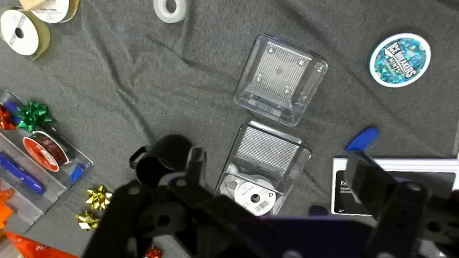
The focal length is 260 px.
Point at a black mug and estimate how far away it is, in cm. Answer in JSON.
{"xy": [172, 146], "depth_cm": 49.9}
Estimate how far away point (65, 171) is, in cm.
64.5
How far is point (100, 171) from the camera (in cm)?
64.1
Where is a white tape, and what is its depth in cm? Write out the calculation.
Pixel: (169, 18)
Edge pixels: (155, 11), (186, 11)
Apparent span = 186 − 155 = 31 px
Real span ≈ 5.4 cm
Depth = focal length × real span ÷ apparent span = 260 × 5.4 ÷ 31 = 45.3 cm
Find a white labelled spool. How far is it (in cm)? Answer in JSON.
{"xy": [247, 195], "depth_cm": 55.2}
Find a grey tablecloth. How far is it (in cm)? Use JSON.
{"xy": [200, 86], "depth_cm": 49.3}
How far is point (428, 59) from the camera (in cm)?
38.8
